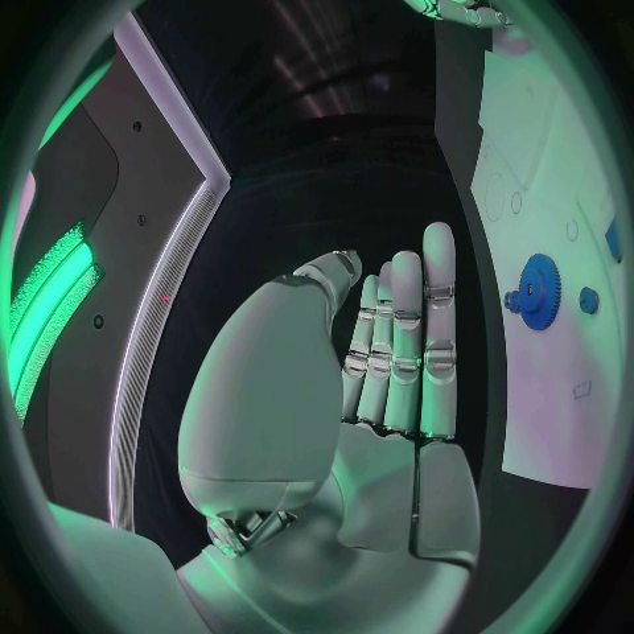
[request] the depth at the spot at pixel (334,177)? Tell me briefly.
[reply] Along the camera's viewing axis, the spot at pixel (334,177) is 90.2 centimetres out.
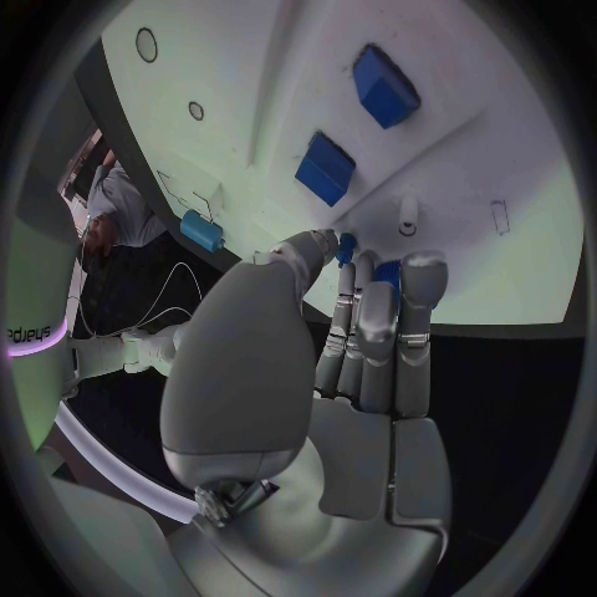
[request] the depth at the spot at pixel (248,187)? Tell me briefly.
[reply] Along the camera's viewing axis, the spot at pixel (248,187) is 12.3 centimetres out.
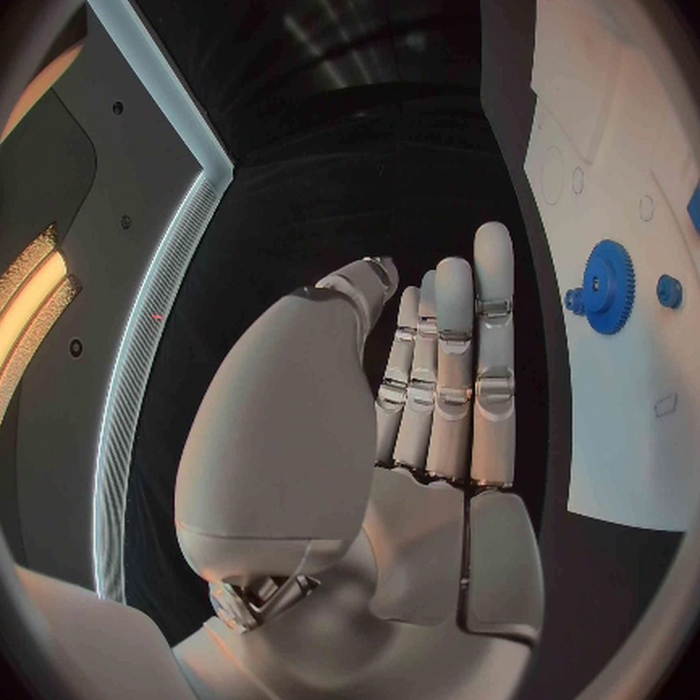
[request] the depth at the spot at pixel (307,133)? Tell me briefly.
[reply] Along the camera's viewing axis, the spot at pixel (307,133) is 110.5 centimetres out.
